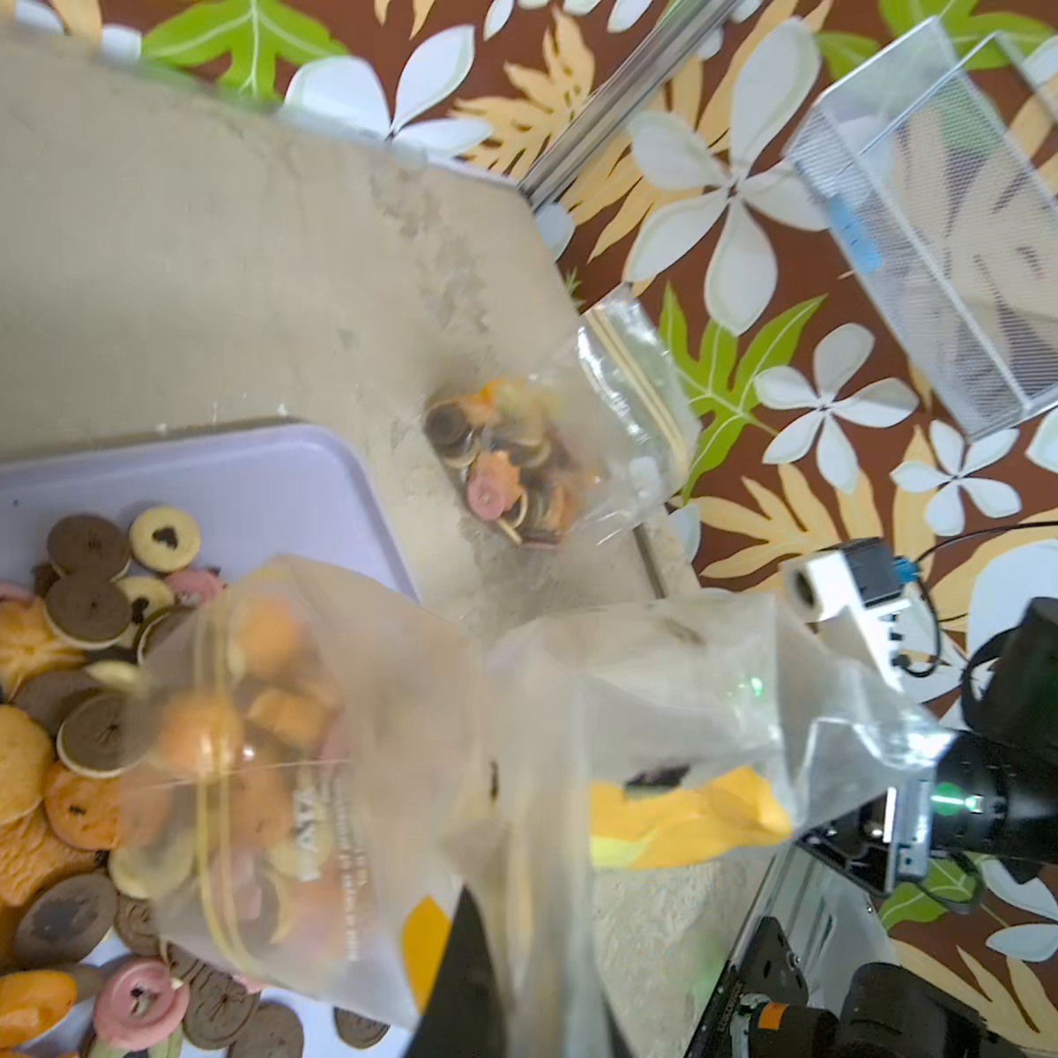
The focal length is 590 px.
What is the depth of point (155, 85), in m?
0.389
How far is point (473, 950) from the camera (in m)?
0.069
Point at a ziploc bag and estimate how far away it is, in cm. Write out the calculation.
Position in the image: (564, 450)
Edges: (462, 498), (679, 376)
Span in the image = sqrt((679 - 462)**2 + (498 - 376)**2) = 249 px
Real span ~ 17.1 cm
Depth = focal length * real span / span in the image = 590 * 17.1 / 249 = 40.5 cm
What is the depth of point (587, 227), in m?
0.735
